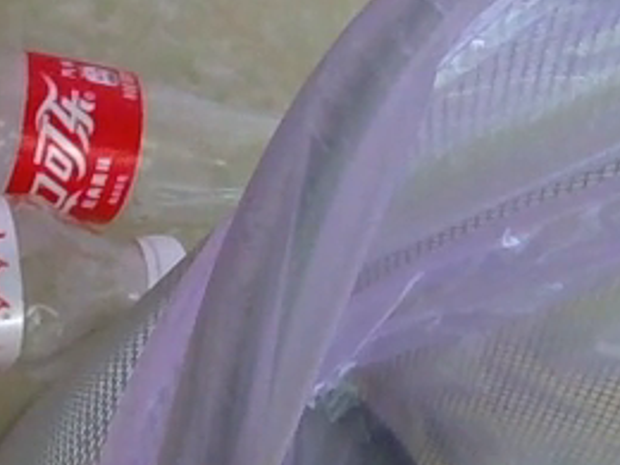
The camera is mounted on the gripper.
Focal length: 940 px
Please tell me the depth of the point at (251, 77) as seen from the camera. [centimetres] around 45.8cm
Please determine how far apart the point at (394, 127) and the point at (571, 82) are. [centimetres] around 10.0cm
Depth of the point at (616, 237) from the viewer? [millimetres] around 249mm
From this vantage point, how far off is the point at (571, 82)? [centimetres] around 19.8cm
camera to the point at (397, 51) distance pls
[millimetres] around 110mm
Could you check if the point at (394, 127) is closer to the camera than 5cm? no
